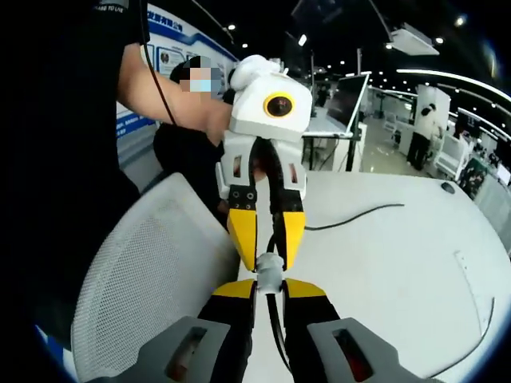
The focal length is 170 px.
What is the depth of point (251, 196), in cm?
14.5
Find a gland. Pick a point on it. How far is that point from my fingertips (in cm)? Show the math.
Where the fingertips would meet: at (268, 275), depth ≈ 12.5 cm
Gland: at (271, 270), depth ≈ 11.1 cm
Forward = object depth − fingertip depth = 11.1 − 12.5 = -1.4 cm
Right of the fingertips ≈ 0.2 cm
Down from the fingertips ≈ -1.1 cm
Distance = √(forward² + right² + down²) = √((-1.4)² + 0.2² + (-1.1)²) = 1.8 cm
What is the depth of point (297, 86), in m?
0.12
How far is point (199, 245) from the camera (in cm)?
31.1
